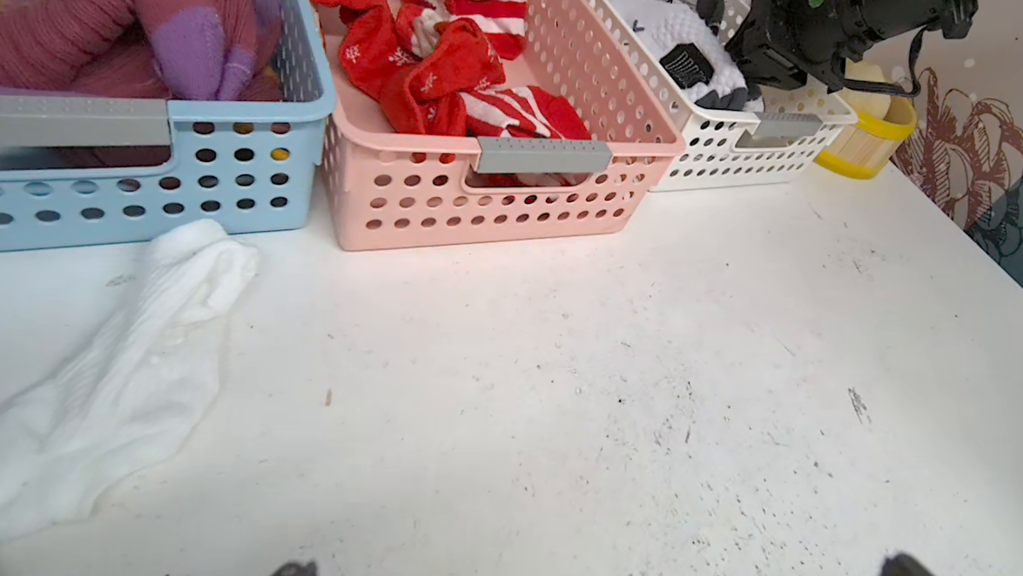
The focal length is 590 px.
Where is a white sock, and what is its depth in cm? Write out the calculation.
Position in the image: (120, 372)
Edges: (67, 357), (167, 456)
Span in pixels = sqrt((167 - 67)^2 + (456 - 357)^2) = 141 px
Physical span ≈ 5.6 cm
Depth = focal length * physical span / span in pixels = 590 * 5.6 / 141 = 23.4 cm
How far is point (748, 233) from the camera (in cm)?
49.3
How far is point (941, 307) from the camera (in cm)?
53.0
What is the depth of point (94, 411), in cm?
21.4
